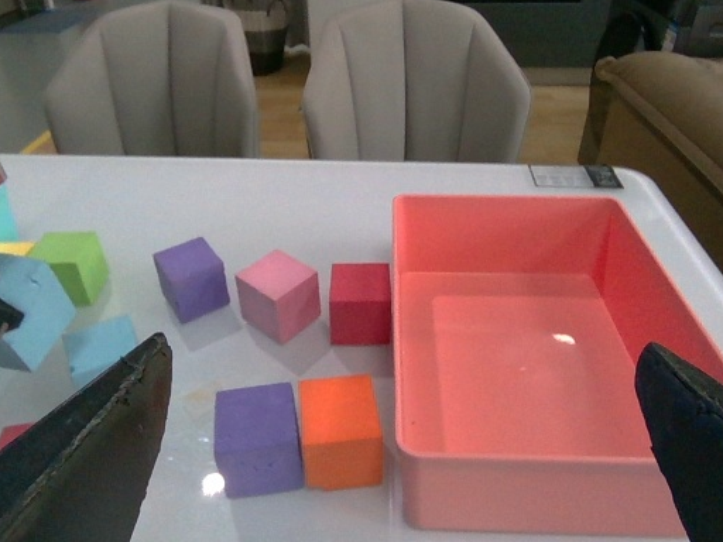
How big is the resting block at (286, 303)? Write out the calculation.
Actual span ≈ 8.5 cm
Edge pixels: (255, 262), (304, 328)
Span in the image = √((304 − 255)² + (328 − 262)²) = 82 px
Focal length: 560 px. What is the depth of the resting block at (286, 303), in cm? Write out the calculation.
Depth = focal length × actual span / span in the image = 560 × 8.5 / 82 = 58.0 cm
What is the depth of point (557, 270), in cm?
66.2
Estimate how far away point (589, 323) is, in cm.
59.7
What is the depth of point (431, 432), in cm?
48.3
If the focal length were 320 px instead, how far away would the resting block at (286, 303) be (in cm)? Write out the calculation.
Depth = focal length × actual span / span in the image = 320 × 8.5 / 82 = 33.2 cm
